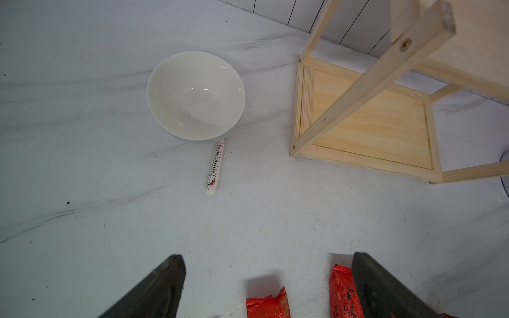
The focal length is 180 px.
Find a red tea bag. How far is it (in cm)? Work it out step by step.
Pixel: (269, 307)
Edge pixels: (246, 307), (288, 302)
Apparent size = √((288 - 246)² + (307 - 302)²) = 42 px
Physical size ≈ 5.3 cm
Depth = focal length · physical size / apparent size = 180 · 5.3 / 42 = 22.7 cm
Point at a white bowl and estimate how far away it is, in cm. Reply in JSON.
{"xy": [195, 87], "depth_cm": 27.0}
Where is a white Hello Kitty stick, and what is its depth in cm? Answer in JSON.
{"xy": [213, 180], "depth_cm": 25.7}
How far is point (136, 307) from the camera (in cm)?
6.2
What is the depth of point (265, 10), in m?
0.362
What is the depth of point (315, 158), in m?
0.288
